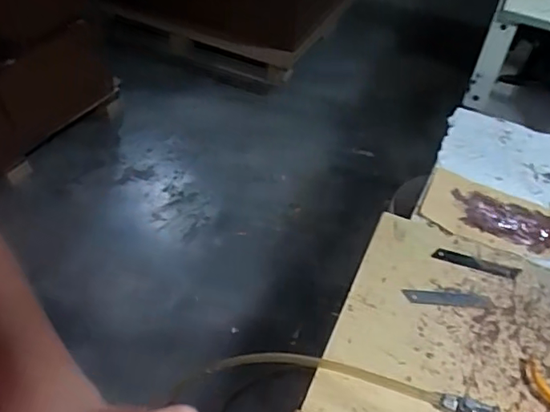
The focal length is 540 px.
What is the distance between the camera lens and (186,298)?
1637 mm

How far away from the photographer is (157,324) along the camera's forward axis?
1.600 metres

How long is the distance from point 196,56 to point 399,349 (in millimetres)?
2200

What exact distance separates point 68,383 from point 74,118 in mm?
1996

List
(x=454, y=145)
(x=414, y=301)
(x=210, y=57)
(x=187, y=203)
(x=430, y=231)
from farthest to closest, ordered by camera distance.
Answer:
(x=210, y=57) → (x=187, y=203) → (x=454, y=145) → (x=430, y=231) → (x=414, y=301)

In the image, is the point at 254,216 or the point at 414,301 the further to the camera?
the point at 254,216

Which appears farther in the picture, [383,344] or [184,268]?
[184,268]

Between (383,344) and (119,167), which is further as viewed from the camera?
(119,167)

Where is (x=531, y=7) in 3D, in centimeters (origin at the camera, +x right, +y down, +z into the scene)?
(54.4, -42.0, 114.0)

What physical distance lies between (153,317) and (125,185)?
58.0cm

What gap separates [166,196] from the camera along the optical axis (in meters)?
1.952

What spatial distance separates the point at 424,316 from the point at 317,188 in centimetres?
128.4

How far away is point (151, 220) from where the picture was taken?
1.884 meters

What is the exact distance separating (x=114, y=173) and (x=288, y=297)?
2.662ft

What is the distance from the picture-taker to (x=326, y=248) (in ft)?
5.926

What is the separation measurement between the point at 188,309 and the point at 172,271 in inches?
6.72

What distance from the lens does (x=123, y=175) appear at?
201.6 centimetres

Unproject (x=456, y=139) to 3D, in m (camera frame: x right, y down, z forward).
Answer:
(0.275, -0.101, 0.815)

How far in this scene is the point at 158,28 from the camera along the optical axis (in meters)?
2.559

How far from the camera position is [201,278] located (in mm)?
1751

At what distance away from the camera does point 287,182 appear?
1.899 meters

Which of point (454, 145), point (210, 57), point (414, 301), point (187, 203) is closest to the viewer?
point (414, 301)

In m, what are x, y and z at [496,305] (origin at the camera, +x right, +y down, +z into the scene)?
(0.245, 0.110, 0.596)
